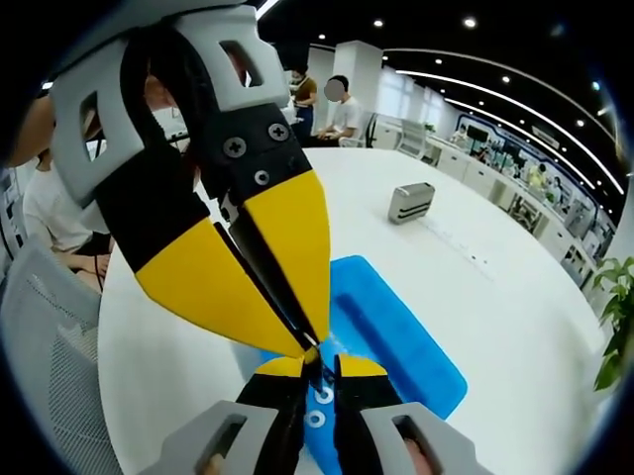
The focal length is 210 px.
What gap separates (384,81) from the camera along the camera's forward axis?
3495 millimetres

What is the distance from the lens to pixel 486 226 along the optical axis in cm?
45.1

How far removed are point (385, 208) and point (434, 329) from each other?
277 mm

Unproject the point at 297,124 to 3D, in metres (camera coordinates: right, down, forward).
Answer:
(-0.257, -1.443, 2.043)

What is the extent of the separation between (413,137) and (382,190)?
252.3 centimetres

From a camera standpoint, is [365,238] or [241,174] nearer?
[241,174]

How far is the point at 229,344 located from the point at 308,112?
2.519 meters

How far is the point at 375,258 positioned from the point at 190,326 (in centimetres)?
25.4

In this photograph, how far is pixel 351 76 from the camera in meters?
2.672

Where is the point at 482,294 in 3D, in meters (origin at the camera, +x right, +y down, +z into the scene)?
(0.262, 0.069, 0.256)

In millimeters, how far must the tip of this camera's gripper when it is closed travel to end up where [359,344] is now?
78

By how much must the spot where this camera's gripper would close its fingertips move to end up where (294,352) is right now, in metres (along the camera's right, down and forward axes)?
(-0.012, -0.031, -0.068)

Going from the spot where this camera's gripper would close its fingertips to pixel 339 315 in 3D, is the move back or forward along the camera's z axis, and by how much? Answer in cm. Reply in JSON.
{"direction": "forward", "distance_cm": 8.8}

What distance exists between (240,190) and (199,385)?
0.608 ft

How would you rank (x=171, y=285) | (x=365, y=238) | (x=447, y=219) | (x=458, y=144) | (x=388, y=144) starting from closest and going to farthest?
(x=171, y=285) < (x=365, y=238) < (x=447, y=219) < (x=388, y=144) < (x=458, y=144)

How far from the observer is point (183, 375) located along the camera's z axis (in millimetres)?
138

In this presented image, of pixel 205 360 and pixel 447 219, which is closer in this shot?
pixel 205 360

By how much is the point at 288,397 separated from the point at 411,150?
3.013m

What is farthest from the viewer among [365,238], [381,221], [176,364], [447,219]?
[447,219]

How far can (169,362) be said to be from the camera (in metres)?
0.143

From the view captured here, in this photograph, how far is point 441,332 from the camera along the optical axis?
0.676 feet

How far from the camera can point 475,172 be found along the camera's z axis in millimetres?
1827

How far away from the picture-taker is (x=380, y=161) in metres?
0.724

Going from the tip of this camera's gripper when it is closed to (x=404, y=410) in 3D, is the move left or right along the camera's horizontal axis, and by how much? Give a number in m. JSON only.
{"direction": "right", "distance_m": 0.023}

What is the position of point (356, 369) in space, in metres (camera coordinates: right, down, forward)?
(0.016, 0.052, 0.081)

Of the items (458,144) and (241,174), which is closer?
(241,174)

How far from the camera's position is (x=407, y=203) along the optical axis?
345mm
